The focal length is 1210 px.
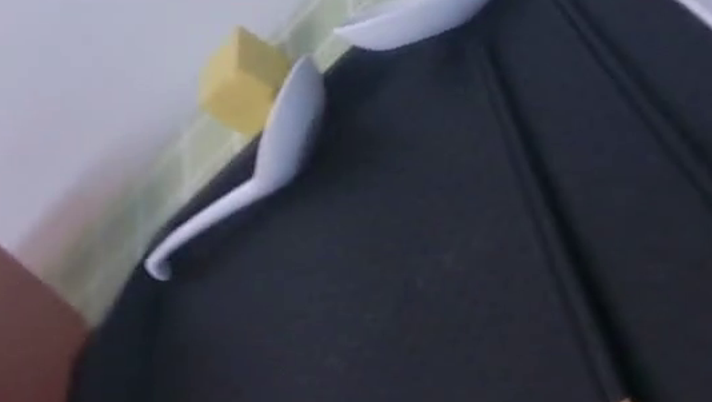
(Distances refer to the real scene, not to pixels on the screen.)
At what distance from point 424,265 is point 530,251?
0.057m

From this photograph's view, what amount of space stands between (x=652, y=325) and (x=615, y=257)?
32 millimetres

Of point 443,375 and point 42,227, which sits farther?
point 42,227

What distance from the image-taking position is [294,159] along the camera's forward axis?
1.835 feet

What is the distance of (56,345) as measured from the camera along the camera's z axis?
0.640 m

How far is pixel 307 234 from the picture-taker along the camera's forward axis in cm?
53.5

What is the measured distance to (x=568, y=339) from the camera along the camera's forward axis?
369 mm

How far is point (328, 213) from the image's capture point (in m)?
0.530

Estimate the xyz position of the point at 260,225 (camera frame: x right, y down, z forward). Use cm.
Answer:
(-4.6, 1.2, 57.7)

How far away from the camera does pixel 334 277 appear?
0.500 m

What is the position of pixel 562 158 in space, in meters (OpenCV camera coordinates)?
(0.070, -0.014, 0.414)

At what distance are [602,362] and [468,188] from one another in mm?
119

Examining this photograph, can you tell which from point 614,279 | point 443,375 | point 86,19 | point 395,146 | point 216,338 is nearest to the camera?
point 614,279

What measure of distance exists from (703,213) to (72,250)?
510 mm

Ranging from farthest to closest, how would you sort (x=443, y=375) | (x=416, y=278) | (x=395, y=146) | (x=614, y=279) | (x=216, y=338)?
(x=216, y=338) → (x=395, y=146) → (x=416, y=278) → (x=443, y=375) → (x=614, y=279)

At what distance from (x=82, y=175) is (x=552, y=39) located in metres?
0.385

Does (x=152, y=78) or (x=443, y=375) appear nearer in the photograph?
(x=443, y=375)

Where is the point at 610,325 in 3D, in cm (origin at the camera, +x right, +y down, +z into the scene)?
(7.5, 3.7, 35.9)

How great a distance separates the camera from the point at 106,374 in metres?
0.580

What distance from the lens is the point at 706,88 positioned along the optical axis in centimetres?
37.4

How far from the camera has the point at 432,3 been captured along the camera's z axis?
1.630 feet

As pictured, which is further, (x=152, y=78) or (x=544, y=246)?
(x=152, y=78)

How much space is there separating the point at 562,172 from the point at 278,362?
159mm
